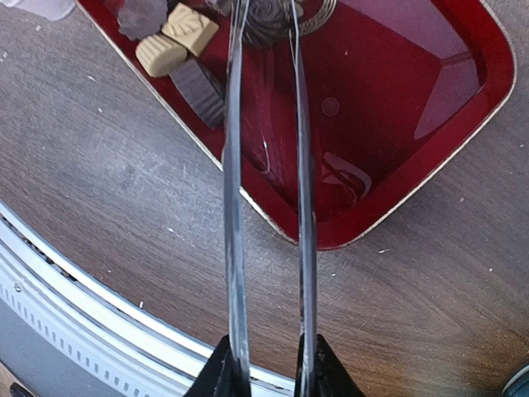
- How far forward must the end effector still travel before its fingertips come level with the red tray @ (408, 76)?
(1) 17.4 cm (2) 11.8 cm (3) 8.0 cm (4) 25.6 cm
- 3
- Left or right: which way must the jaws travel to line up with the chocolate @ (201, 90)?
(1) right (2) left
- 2
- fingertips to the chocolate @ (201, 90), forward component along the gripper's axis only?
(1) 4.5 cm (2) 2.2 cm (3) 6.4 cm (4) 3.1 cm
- 3
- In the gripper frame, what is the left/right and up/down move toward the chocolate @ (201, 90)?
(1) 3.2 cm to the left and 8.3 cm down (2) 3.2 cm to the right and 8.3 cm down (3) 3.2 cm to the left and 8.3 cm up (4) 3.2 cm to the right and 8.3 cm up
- 3
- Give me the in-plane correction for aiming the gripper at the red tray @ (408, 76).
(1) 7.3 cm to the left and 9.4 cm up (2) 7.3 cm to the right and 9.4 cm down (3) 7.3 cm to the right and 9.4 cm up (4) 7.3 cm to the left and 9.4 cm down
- 3
